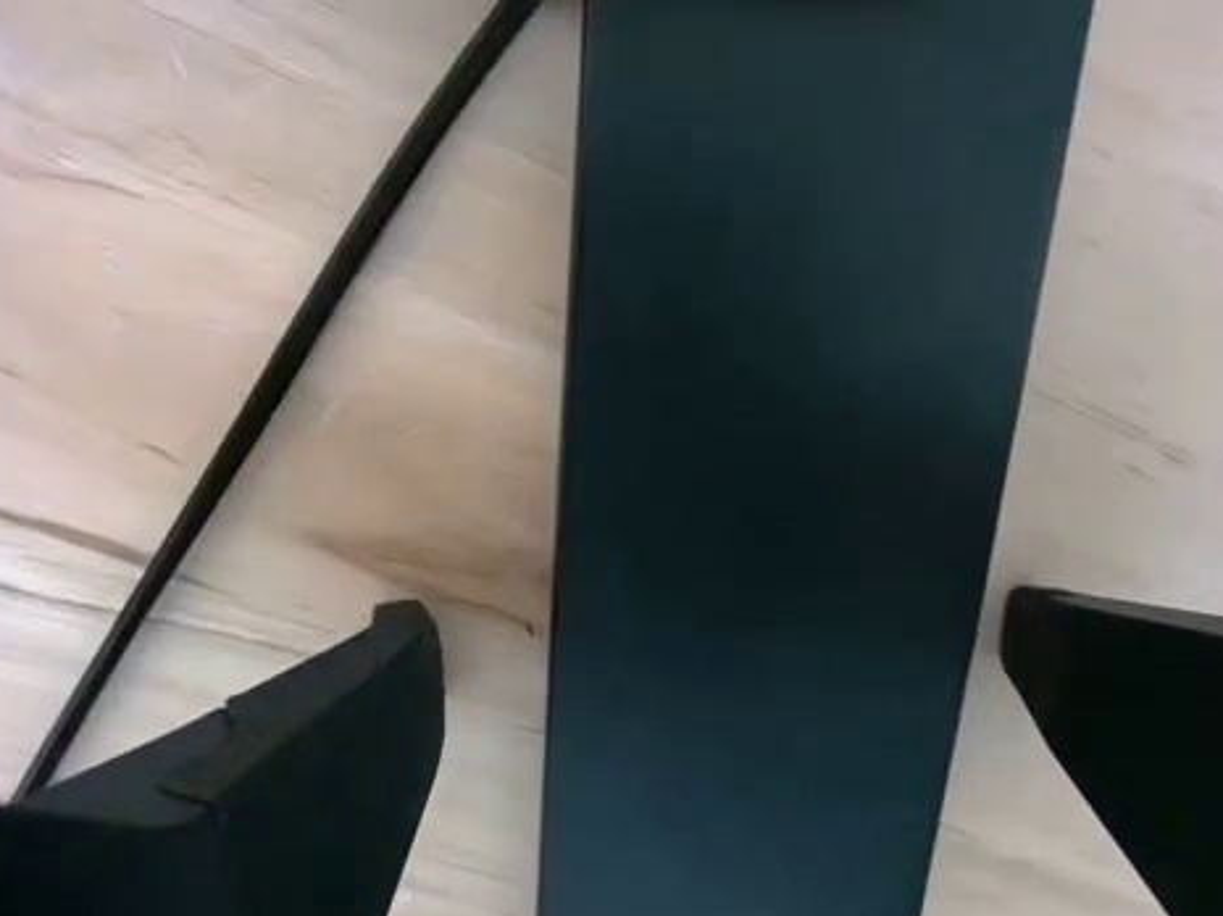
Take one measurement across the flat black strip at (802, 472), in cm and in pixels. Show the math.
Physical size ≈ 4.7 cm
Edge pixels: (564, 460), (1002, 483)
Size in the image = sqrt((1002 - 564)^2 + (483 - 460)^2) = 439 px
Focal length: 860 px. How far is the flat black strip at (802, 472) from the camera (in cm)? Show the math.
Depth = focal length * physical size / size in the image = 860 * 4.7 / 439 = 9.2 cm
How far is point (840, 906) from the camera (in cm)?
10.5
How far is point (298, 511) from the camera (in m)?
0.092
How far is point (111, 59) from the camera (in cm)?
7.9
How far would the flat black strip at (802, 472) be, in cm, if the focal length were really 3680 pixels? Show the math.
Depth = focal length * physical size / size in the image = 3680 * 4.7 / 439 = 39.4 cm
